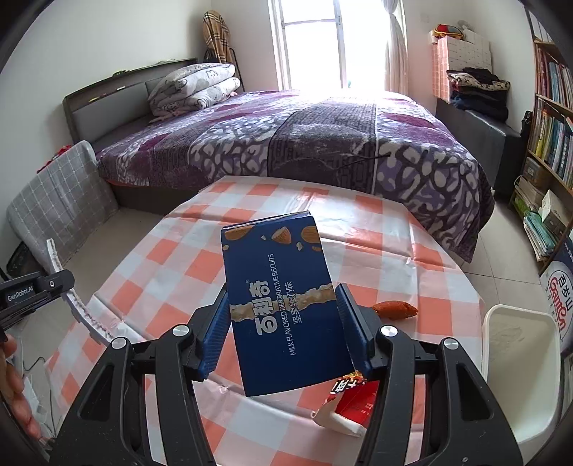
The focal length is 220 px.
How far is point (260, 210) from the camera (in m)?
0.41
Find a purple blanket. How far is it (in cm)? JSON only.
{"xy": [383, 146], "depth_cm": 43.2}
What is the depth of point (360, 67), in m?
1.78
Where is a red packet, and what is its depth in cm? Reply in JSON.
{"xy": [347, 410], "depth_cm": 13.9}
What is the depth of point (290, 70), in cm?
204.4
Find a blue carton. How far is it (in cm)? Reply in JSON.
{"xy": [287, 327], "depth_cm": 9.7}
